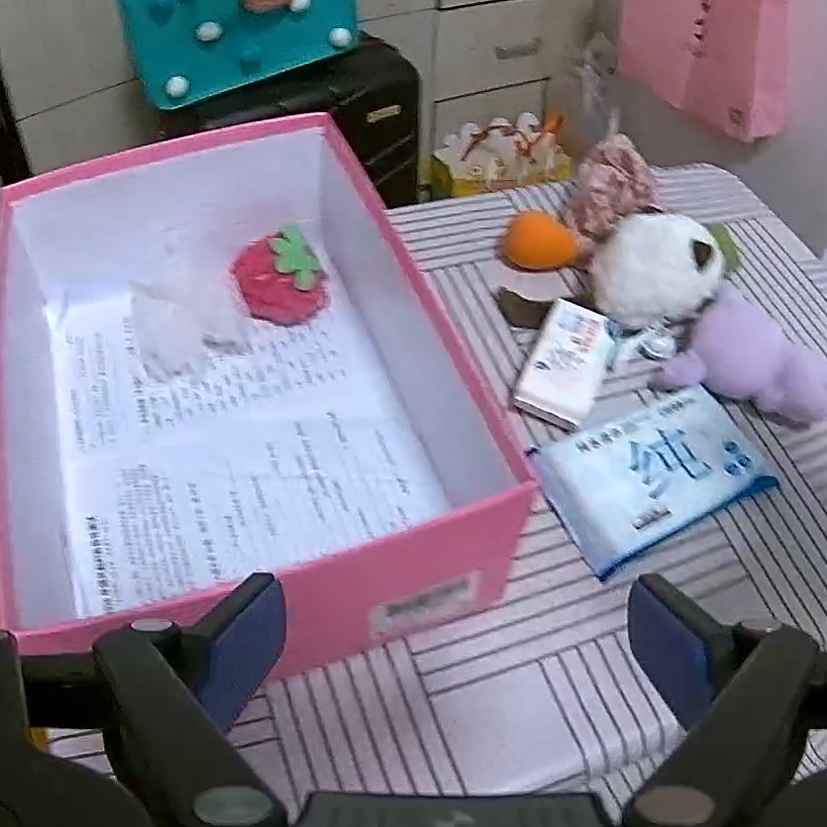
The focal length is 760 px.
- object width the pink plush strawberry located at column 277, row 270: 2 inches
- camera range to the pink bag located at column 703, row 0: 38 inches
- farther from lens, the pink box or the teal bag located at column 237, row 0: The teal bag
